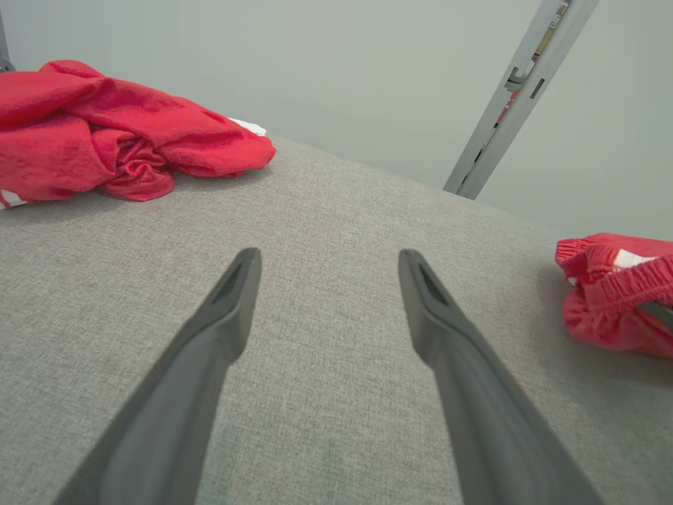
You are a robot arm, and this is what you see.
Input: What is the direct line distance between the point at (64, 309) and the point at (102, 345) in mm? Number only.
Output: 32
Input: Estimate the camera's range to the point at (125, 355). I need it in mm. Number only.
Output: 164
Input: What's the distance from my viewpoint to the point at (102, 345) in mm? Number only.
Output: 164
